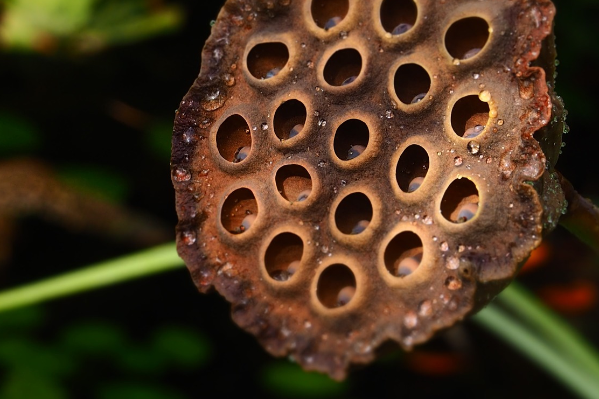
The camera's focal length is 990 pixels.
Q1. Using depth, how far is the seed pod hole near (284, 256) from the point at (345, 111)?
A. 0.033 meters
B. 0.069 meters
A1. A

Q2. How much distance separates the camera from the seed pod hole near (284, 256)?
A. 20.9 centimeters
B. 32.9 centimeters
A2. A

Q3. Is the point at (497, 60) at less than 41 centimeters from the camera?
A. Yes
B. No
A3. A

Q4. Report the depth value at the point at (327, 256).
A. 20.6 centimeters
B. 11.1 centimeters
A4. A

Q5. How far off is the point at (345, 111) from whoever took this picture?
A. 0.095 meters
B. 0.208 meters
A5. B

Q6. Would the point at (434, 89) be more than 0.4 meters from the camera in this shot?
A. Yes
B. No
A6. B

